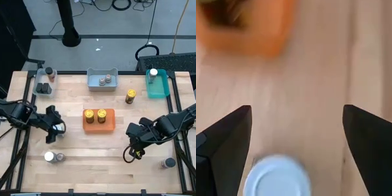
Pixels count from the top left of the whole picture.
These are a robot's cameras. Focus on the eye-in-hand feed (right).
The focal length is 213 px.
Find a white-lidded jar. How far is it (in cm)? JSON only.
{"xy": [277, 176], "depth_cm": 13.9}
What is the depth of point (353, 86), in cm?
27.2
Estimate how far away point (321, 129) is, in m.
0.254
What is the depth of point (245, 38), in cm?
23.4
